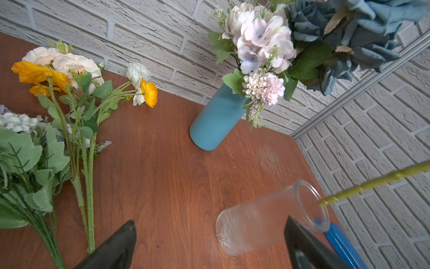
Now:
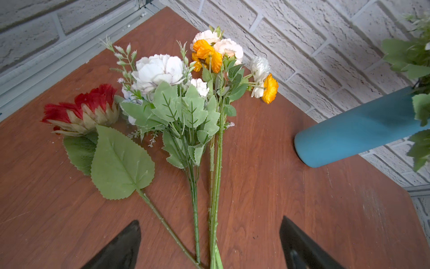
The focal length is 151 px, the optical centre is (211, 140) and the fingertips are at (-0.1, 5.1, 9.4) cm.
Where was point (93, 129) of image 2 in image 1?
out of view
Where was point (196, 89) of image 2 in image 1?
[5, 127]
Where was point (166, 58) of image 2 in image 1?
out of view
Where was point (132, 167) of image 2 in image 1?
out of view
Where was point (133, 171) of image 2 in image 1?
out of view
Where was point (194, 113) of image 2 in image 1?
[20, 155]
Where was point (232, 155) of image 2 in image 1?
[117, 175]
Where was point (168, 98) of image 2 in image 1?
out of view
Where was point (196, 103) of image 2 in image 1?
[18, 142]
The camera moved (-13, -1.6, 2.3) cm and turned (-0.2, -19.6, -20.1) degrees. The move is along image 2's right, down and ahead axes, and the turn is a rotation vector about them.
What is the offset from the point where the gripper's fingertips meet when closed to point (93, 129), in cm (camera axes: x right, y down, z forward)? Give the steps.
In image 1: out of view, so can't triangulate
Depth by eye ~ 18.9 cm
Right of the camera = (x - centre x) * depth / focal length = (93 - 211) * 18.9 / 151 = -14.8 cm
Down from the camera = (y - centre y) * depth / focal length = (129 - 140) * 18.9 / 151 = -1.4 cm
Offset = (right, down, depth) - fingertips = (-14.8, -1.4, 18.9) - (-0.1, 5.1, 9.4) = (-14.7, -6.5, 9.5) cm
Would the fingertips close on that exact spot? no
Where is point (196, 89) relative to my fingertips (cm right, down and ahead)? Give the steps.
In image 1: (5, 127)
Lens distortion: small
With the camera's turn undone = (5, 127) rotated by (0.2, 19.6, 20.1) degrees = (119, 87)
Disparity in x = 119 - 196 = -77 px
Pixels from centre = 119 - 211 = -92 px
Depth = (focal length * move right - pixels from centre * move ahead) / disparity = (151 * (-13) - (-92) * 2.3) / (-77) = (-1963 - (-211.6)) / (-77) = -1751.4 / (-77) = 22.7 cm
Right of the camera ~ -2.2 cm
Down from the camera ~ -7.1 cm
Offset = (right, down, depth) - fingertips = (-2.2, -7.1, 22.7) - (-0.1, 5.1, 9.4) = (-2.1, -12.2, 13.3) cm
Would the fingertips close on that exact spot? no
